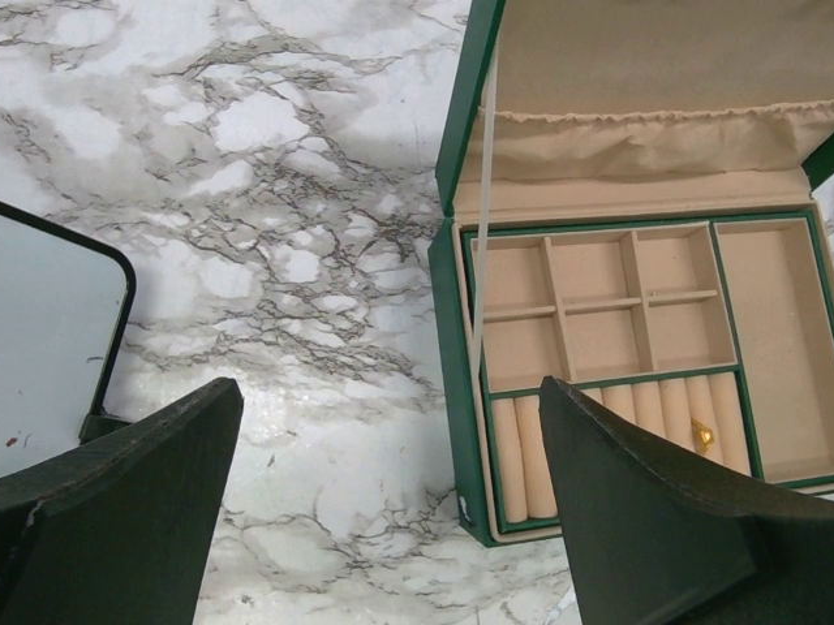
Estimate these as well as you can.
1. Is it false that the box lid at pixel <653, 90> sits right of the photo's centre?
No
2. Which vertical edge of the picture, right or left, is nearest to the box lid at pixel <653, 90>?
Right
